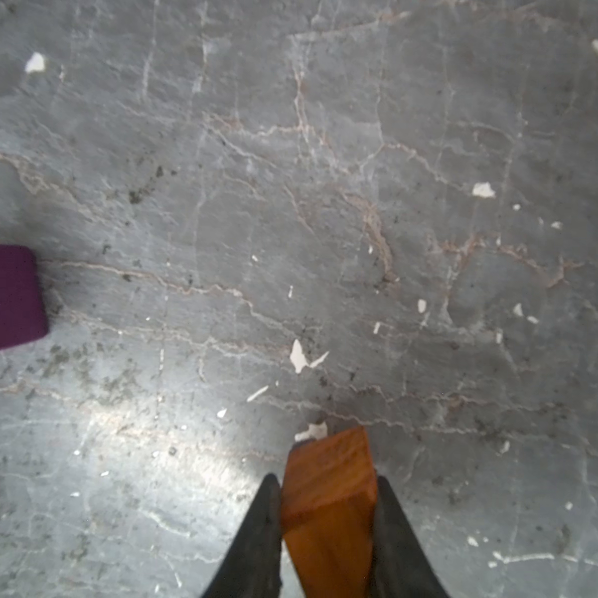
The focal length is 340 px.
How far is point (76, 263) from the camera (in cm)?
10.1
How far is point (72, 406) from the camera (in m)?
0.105
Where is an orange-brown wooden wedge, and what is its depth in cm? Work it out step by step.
Pixel: (330, 472)
Edge pixels: (281, 512), (373, 512)
Size in pixels = 373 - 281 = 92 px
True size ≈ 2.2 cm
Depth = focal length × true size / size in pixels = 340 × 2.2 / 92 = 8.1 cm
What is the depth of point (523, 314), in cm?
10.8
